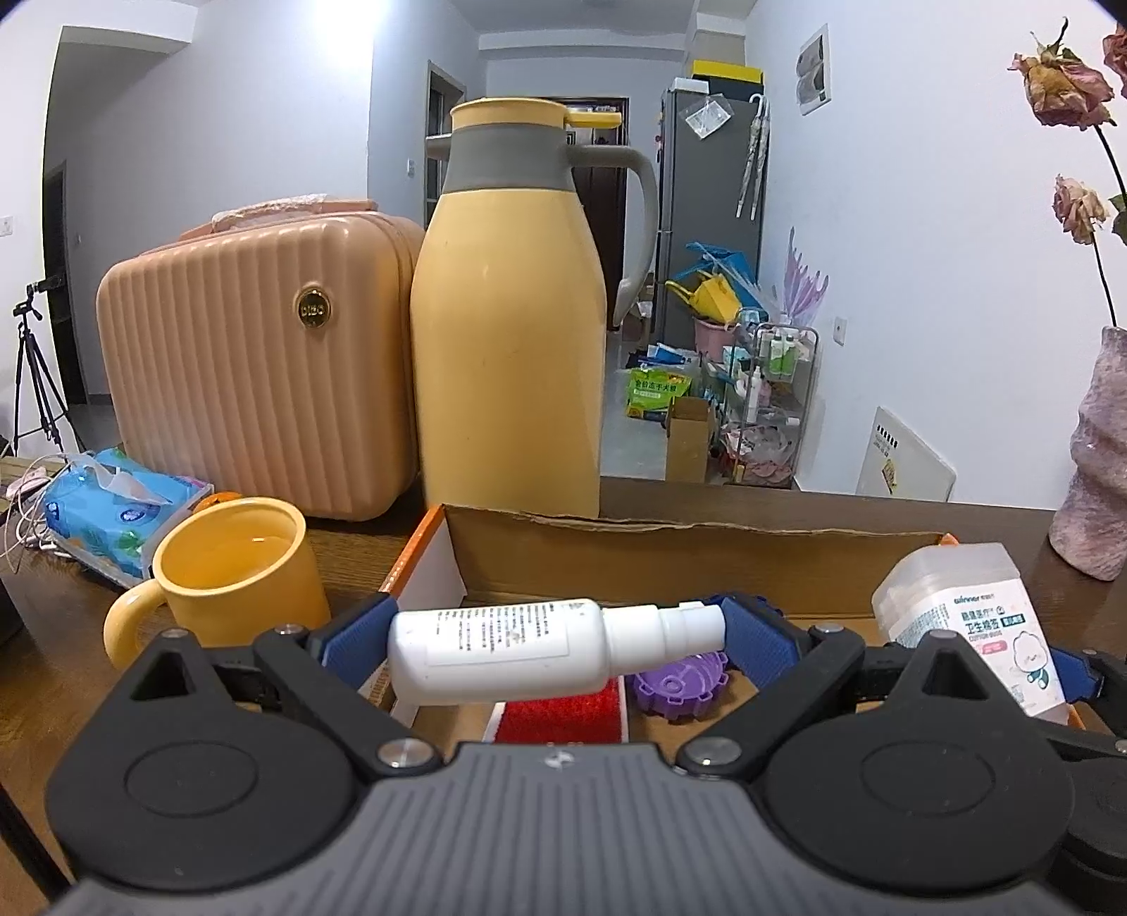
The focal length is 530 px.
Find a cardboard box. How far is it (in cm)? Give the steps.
Location: (690, 415)
Opposite edges: (667, 438), (710, 441)
Size in pixels = sqrt((710 - 667)^2 + (441 - 438)^2) = 43 px
Actual size ≈ 16.7 cm
Distance from the camera = focal length * actual size / size in pixels = 530 * 16.7 / 43 = 205.8 cm
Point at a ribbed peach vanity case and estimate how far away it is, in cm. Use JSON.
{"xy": [256, 342], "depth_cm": 31.8}
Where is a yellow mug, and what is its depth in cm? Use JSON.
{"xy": [237, 567], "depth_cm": 28.0}
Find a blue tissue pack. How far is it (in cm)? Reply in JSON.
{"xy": [111, 533], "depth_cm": 26.5}
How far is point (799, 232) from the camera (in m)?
1.89
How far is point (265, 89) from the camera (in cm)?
190.6
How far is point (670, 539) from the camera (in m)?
0.29
